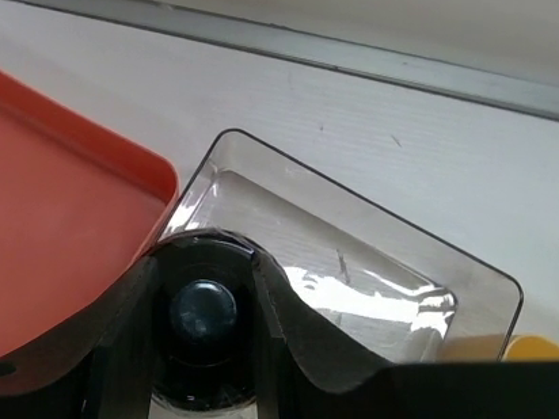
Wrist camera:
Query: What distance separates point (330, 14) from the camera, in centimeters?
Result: Roughly 33.2 centimeters from the viewpoint.
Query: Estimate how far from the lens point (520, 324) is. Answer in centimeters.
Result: Maybe 31.1 centimeters.
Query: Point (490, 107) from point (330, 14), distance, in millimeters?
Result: It comes to 115 millimeters.
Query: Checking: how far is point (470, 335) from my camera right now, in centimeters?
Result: It's about 29.5 centimeters away.
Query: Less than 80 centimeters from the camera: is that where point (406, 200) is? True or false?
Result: true
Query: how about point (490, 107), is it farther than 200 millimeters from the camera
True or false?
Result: true
